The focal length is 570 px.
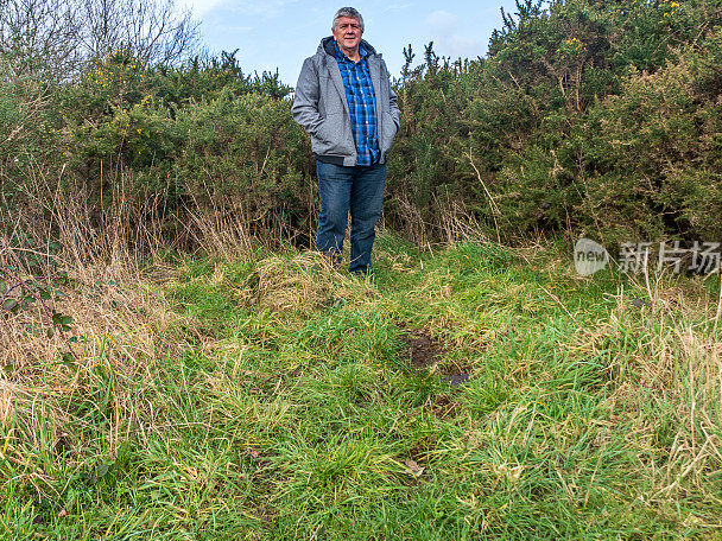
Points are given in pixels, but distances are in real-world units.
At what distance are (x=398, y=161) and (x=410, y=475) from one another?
4016mm

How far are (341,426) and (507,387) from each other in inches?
34.3

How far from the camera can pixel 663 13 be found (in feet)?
16.8

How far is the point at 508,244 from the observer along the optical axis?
4986 millimetres

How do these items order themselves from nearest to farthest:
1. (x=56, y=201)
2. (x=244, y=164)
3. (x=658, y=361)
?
(x=658, y=361) < (x=56, y=201) < (x=244, y=164)

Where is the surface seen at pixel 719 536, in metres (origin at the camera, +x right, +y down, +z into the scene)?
(1.27, 0.94, 2.03)

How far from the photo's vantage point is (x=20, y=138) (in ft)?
16.1

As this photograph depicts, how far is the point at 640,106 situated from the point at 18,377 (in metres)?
4.38

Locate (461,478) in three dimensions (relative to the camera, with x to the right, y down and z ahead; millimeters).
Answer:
(435, 904, 2489)

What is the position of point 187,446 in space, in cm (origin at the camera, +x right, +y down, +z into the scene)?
(-84, 85, 276)

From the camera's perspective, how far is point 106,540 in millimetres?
2291

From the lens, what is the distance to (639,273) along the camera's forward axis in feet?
12.8

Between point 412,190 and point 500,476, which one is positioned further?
point 412,190

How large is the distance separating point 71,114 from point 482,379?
229 inches

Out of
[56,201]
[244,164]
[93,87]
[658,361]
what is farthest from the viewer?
[93,87]

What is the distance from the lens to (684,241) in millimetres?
3816

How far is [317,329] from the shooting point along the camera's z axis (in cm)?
378

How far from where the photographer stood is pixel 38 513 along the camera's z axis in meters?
2.40

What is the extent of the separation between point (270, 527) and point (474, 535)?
0.81 m

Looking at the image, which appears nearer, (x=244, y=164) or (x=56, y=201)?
(x=56, y=201)

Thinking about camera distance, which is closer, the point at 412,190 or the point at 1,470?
the point at 1,470

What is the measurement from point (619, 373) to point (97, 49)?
2014 centimetres

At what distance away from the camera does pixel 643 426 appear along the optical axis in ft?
8.51
